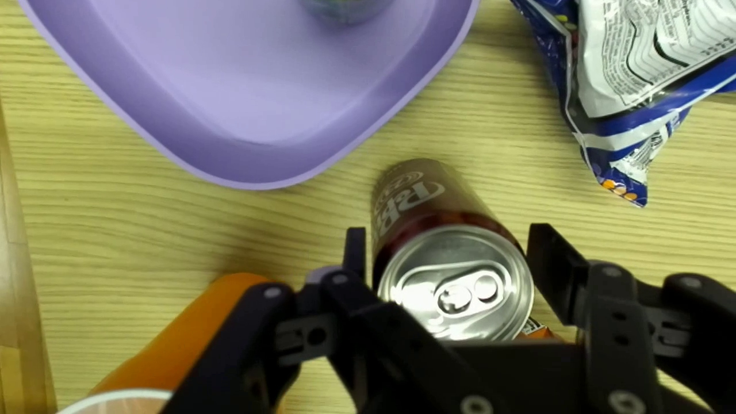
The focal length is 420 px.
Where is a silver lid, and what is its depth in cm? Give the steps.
Pixel: (456, 278)
Edge pixels: (407, 242), (523, 325)
Apparent size = √((523 - 407)² + (325 - 242)²) = 143 px
Physical size ≈ 4.8 cm
Distance = focal length × physical size / apparent size = 420 × 4.8 / 143 = 14.1 cm
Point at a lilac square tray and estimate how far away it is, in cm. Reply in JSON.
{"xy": [254, 88], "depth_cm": 21.9}
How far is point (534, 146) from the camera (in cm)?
23.1
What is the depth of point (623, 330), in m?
0.092
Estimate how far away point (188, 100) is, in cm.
22.0
